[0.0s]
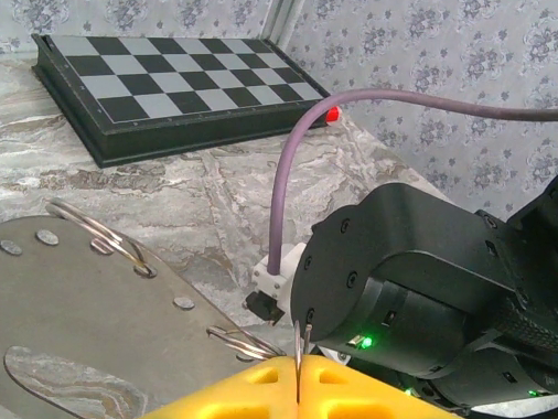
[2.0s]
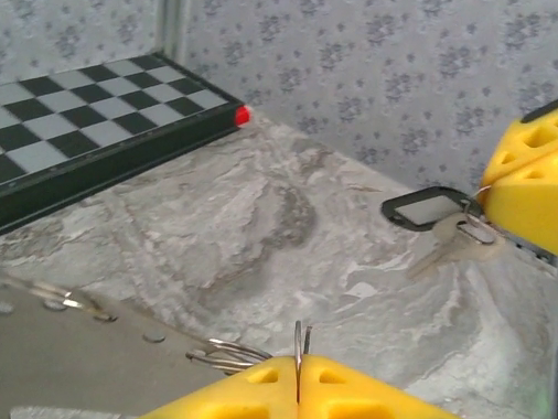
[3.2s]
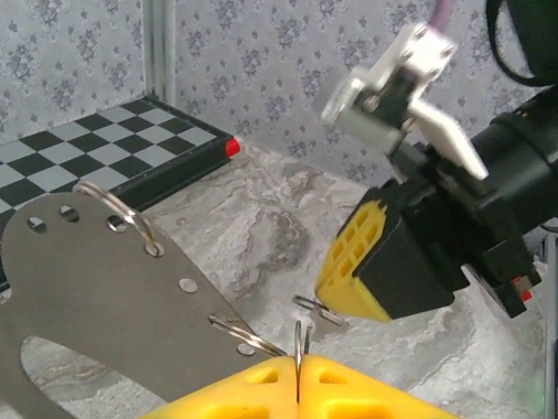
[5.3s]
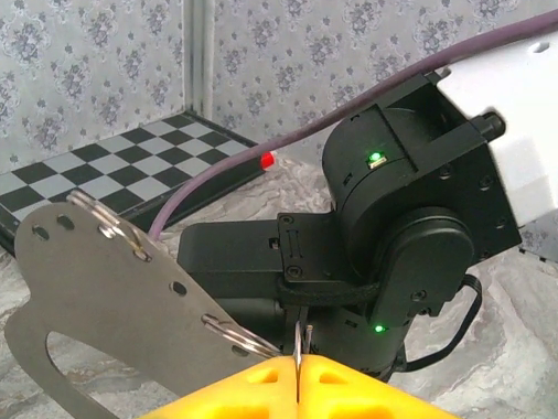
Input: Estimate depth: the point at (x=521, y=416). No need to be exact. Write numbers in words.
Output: Three hundred ninety-three millimetres
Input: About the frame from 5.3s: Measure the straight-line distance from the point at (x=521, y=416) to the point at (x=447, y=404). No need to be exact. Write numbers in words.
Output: Seventy-one millimetres
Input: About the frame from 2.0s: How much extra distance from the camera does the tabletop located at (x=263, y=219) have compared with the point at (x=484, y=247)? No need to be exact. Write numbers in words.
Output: Three hundred thirty-eight millimetres
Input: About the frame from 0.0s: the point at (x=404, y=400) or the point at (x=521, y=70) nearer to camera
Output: The point at (x=404, y=400)
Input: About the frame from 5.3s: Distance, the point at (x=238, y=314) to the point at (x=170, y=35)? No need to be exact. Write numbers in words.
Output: Seven hundred eleven millimetres
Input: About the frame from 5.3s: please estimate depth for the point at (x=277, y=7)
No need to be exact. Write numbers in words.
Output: Seven hundred thirty millimetres
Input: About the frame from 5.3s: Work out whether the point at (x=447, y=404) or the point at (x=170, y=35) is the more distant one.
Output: The point at (x=170, y=35)
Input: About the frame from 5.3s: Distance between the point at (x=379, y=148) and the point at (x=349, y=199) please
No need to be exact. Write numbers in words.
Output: Twenty-five millimetres
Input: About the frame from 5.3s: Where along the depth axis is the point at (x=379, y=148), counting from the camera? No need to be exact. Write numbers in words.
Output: One hundred eighty-one millimetres
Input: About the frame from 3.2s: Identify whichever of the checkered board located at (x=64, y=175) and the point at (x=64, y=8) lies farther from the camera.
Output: The point at (x=64, y=8)
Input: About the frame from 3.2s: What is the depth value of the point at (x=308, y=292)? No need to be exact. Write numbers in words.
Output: Four hundred seventy-five millimetres
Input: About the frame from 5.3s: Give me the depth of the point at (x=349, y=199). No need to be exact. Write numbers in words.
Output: One hundred eighty millimetres
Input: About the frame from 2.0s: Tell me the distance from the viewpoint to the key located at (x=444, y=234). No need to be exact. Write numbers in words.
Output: One hundred sixty-six millimetres
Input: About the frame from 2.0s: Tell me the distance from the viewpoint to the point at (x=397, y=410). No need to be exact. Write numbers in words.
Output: Sixty-six millimetres
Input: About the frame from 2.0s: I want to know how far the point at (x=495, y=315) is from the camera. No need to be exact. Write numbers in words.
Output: Four hundred sixty-seven millimetres
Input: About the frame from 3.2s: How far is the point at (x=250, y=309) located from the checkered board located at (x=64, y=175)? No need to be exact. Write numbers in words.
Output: Two hundred seventy-two millimetres
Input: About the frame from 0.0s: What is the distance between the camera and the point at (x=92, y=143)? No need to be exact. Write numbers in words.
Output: Four hundred forty-one millimetres
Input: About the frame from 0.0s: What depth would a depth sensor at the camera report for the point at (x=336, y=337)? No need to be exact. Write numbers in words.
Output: One hundred fifty-three millimetres
